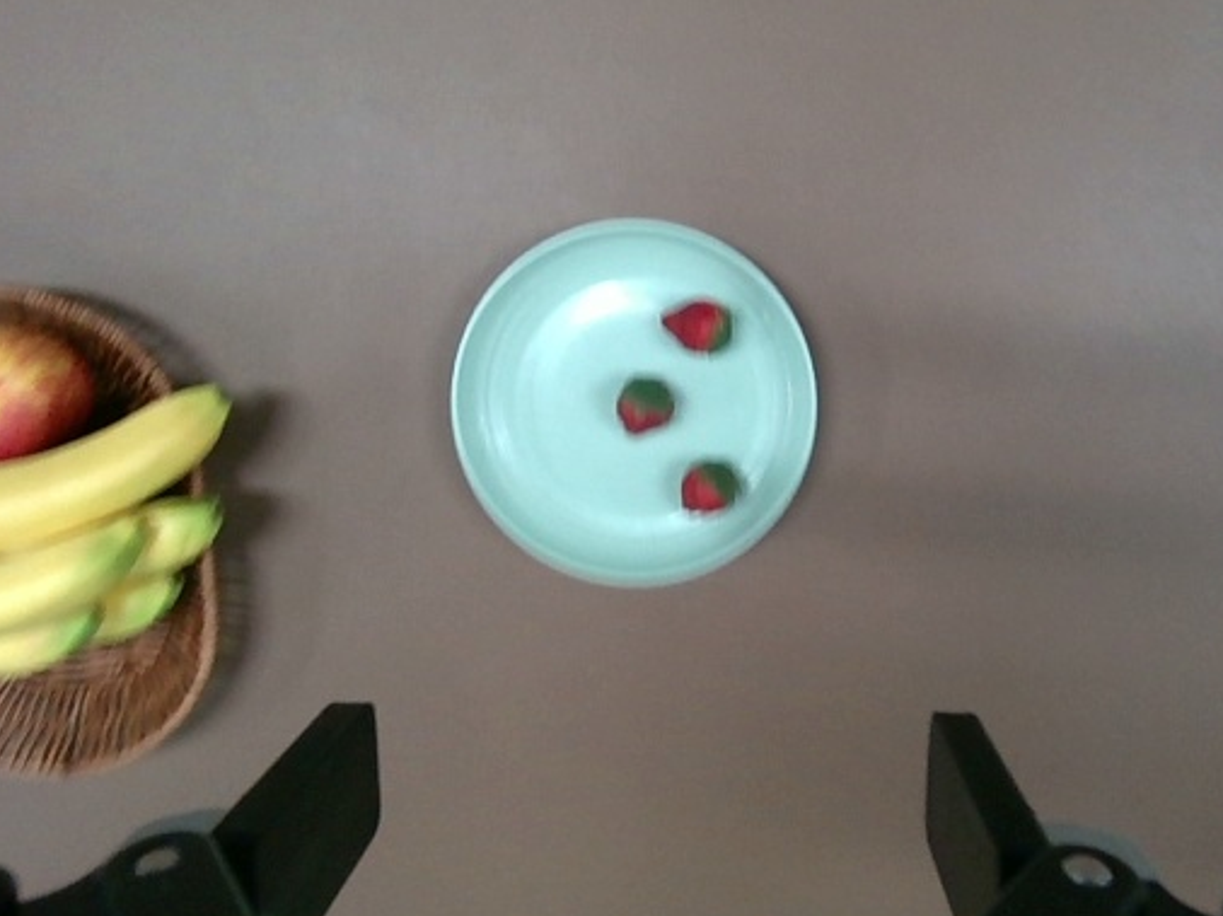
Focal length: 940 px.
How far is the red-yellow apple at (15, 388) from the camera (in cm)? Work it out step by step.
Real size ≈ 6.7 cm
Opposite edges: (15, 327), (15, 460)
Apparent size = 460 − 327 = 133 px
Distance from the camera = focal length × real size ÷ apparent size = 940 × 6.7 ÷ 133 = 47.4 cm
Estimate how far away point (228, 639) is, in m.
0.558
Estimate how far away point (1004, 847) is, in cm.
11.3
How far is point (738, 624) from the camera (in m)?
0.558
